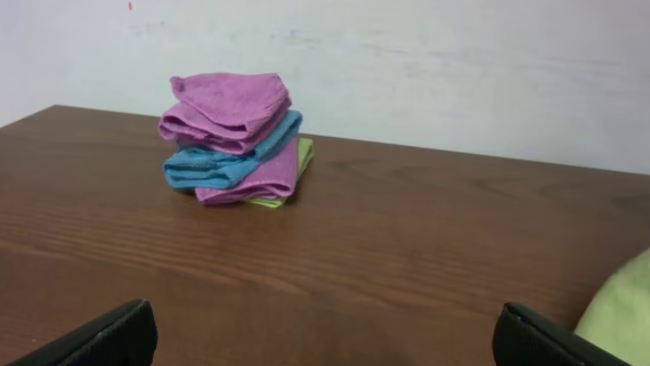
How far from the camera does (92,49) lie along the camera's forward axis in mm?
655

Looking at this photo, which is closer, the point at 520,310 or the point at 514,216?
the point at 520,310

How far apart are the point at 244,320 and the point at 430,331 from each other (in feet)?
0.49

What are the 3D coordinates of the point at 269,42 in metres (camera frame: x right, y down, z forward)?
(-0.090, -0.229, 0.607)

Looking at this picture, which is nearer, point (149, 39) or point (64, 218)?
point (64, 218)

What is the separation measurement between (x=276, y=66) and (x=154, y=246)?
0.38 metres

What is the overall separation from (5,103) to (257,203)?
66.1 centimetres

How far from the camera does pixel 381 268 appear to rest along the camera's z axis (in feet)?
1.18

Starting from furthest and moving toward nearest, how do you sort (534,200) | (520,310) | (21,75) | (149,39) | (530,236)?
(21,75), (149,39), (534,200), (530,236), (520,310)

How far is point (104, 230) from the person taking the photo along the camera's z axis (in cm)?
37.7

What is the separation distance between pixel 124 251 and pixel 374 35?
1.510ft

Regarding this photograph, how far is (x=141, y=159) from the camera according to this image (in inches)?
20.42

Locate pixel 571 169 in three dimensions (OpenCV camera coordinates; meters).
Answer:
(0.393, -0.022, 0.588)

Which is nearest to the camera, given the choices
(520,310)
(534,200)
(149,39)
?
(520,310)

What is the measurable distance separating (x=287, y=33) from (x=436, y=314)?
477 mm

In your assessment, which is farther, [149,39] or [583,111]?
[149,39]

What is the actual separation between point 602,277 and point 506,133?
0.30 m

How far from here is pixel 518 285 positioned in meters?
0.35

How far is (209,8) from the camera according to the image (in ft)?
1.96

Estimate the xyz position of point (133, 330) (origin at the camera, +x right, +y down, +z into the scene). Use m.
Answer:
(-0.045, 0.034, 0.085)

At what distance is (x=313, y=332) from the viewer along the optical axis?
290 mm

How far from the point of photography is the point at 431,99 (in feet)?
1.99

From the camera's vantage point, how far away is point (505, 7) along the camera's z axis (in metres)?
0.54
